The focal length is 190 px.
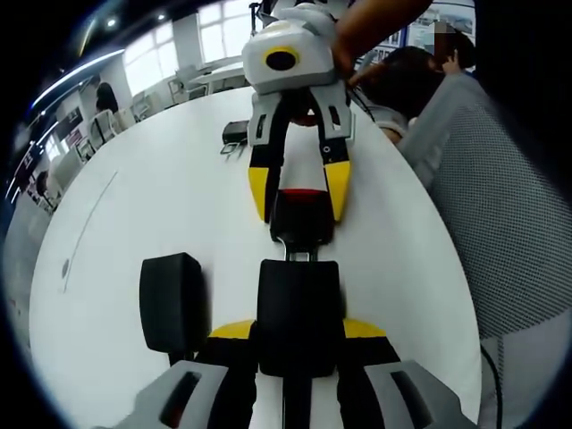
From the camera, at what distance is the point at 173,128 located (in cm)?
33.6

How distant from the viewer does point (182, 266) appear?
0.115 m

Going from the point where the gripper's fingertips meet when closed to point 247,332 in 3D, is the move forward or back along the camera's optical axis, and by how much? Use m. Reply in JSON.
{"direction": "back", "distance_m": 0.029}

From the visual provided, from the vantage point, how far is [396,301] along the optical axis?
122mm

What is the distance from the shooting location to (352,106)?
1.128 feet

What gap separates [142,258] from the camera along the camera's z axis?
5.82 inches

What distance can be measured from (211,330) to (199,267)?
0.051 metres

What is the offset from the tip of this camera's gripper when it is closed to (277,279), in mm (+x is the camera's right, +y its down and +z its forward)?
(-13, -31, -16)

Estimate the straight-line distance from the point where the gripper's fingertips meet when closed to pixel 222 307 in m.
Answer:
0.058

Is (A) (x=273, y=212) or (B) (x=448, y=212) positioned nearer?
(A) (x=273, y=212)

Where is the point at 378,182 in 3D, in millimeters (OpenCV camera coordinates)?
(95, -51, 195)

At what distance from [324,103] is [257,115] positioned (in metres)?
0.066

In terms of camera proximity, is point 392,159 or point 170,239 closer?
point 170,239

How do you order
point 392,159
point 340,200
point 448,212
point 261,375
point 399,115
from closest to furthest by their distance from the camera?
point 261,375 < point 340,200 < point 448,212 < point 392,159 < point 399,115

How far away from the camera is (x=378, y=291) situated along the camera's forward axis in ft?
0.422

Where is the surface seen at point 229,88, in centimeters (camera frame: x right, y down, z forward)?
(-79.1, -169.5, 172.9)

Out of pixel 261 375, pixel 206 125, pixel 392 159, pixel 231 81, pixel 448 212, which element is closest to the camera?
pixel 261 375

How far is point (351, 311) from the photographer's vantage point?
12.2 centimetres

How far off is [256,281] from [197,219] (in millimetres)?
92

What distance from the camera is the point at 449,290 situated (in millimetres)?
120

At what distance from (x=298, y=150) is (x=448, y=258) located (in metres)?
0.217

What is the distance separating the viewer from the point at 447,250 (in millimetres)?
143

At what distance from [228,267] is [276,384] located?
0.318ft

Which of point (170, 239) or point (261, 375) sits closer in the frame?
point (261, 375)

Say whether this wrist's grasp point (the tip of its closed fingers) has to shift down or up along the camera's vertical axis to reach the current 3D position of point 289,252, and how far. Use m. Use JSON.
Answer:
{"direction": "up", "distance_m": 0.040}

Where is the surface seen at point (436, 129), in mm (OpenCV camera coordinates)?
(206, -144, 189)

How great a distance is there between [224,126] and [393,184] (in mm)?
298
